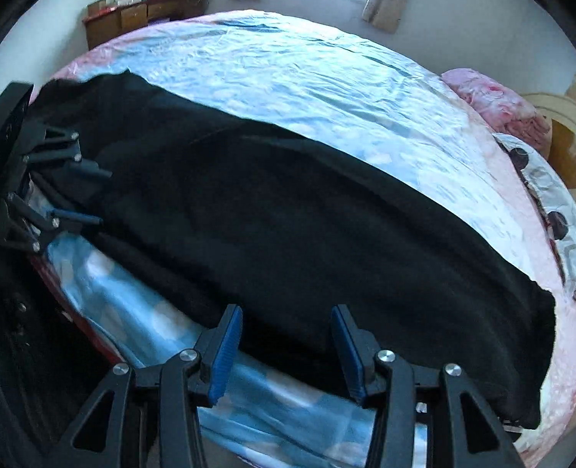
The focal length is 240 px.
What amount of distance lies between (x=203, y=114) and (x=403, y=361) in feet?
0.847

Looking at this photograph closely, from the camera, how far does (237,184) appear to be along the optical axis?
17.3cm

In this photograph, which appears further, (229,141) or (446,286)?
(229,141)

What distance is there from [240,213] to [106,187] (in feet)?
0.471

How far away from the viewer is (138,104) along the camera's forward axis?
0.224 m

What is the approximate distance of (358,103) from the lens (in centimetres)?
33.9

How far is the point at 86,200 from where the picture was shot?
16.6 cm

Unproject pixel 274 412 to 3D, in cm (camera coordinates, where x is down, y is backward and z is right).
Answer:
(9.8, -10.2, -0.7)

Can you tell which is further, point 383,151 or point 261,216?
point 383,151

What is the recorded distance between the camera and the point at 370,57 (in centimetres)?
62.5

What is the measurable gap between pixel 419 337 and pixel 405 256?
2.07 inches

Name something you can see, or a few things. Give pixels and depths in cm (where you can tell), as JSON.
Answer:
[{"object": "wooden cabinet", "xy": [141, 15]}, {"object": "pants", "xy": [302, 235], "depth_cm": 15.0}]

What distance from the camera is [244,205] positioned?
0.539 feet

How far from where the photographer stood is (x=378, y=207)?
0.157 metres

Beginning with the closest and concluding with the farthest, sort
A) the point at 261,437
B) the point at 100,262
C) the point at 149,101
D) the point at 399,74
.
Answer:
the point at 261,437, the point at 100,262, the point at 149,101, the point at 399,74

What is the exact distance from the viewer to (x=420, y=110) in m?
0.419

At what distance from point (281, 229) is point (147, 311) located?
107mm

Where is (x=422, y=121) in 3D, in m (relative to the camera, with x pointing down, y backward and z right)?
(-0.231, -0.379, 0.269)
